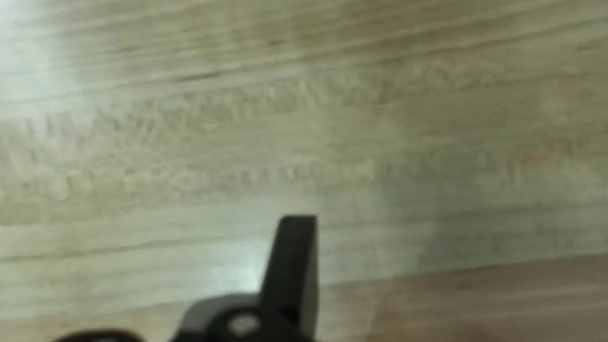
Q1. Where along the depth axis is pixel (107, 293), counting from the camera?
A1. 199 millimetres.

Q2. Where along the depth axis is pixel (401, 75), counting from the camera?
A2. 167 millimetres.

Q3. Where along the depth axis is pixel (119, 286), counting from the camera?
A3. 198 millimetres.

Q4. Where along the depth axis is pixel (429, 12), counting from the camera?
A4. 161 millimetres.

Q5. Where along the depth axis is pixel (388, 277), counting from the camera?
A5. 187 millimetres.

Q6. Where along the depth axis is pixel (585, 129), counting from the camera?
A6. 166 millimetres.

